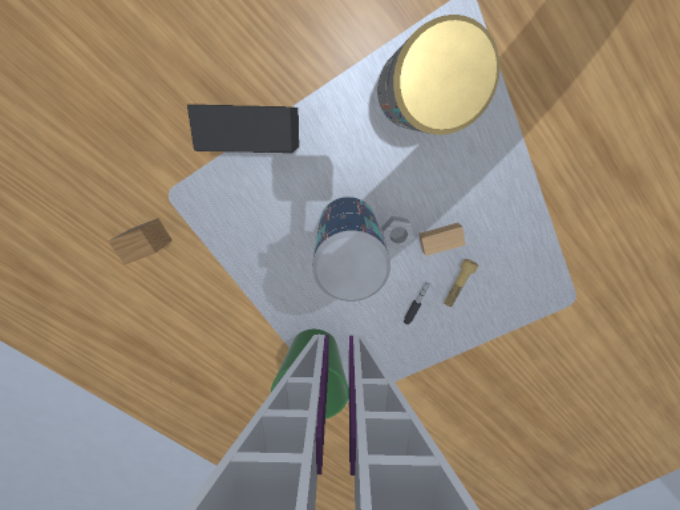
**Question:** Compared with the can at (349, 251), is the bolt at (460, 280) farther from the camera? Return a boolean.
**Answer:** True

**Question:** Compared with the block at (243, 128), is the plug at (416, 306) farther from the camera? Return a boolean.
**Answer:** True

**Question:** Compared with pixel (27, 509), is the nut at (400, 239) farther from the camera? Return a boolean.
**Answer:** False

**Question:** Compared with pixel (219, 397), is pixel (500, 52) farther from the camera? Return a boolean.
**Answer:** False

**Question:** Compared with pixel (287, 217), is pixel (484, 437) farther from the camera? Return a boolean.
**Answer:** True

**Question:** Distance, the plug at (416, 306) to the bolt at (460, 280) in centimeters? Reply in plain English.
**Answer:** distance from the plug at (416, 306) to the bolt at (460, 280) is roughly 6.2 centimetres

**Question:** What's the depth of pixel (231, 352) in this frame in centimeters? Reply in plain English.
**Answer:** Seen from the camera, pixel (231, 352) lies at a depth of 45.6 centimetres.

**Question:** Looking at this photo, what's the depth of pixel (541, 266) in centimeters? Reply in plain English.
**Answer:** The scene depth at pixel (541, 266) is 40.4 centimetres.

